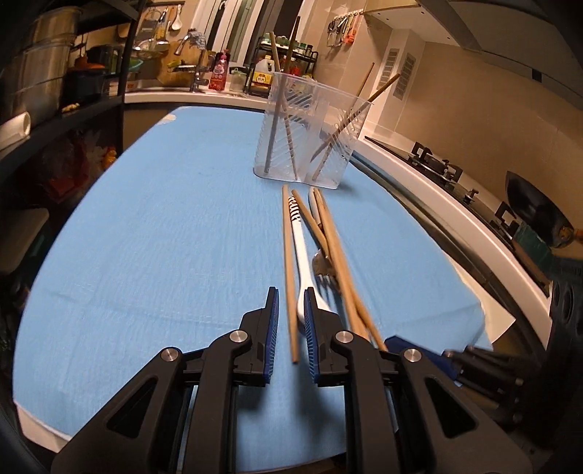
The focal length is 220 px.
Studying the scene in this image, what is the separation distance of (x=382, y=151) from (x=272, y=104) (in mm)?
396

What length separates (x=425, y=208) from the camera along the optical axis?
40.7 centimetres

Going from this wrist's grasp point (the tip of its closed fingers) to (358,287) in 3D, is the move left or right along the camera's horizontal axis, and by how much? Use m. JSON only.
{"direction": "right", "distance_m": 0.059}

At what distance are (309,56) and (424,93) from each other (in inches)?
30.66

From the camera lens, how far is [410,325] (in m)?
0.167

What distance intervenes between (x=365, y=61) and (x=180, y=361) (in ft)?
4.608

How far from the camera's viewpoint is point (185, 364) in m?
0.066

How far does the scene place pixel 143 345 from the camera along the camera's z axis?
0.099 m

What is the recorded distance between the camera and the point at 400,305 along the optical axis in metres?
0.185

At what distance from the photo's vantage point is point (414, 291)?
0.206 meters

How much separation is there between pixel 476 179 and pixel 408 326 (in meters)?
0.944

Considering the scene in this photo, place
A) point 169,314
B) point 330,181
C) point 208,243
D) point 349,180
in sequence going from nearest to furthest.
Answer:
point 169,314 < point 208,243 < point 330,181 < point 349,180

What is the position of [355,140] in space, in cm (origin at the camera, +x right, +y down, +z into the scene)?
(9.8, -15.1, 31.8)

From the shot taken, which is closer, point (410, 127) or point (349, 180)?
point (349, 180)

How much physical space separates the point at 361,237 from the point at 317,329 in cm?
19.2

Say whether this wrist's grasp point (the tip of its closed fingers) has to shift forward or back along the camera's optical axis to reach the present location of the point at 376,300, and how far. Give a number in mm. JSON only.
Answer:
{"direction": "forward", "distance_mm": 51}

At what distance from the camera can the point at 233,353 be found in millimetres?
70

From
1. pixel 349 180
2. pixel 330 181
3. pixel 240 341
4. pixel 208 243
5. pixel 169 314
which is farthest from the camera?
pixel 349 180

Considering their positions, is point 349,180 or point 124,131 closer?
point 349,180

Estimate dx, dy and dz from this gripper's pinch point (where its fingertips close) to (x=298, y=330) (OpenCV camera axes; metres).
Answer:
(0.005, 0.028, 0.011)

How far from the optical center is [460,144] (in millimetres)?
752

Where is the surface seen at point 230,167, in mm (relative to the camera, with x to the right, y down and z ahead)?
(-94, -106, 320)

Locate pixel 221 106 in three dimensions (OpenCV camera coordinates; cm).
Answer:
(-30.3, -56.4, 81.5)

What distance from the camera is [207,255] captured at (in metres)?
0.174

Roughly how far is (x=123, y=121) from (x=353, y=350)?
1.101 metres

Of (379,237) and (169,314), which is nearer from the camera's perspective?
(169,314)

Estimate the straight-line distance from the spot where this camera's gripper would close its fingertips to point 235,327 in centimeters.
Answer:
4.2
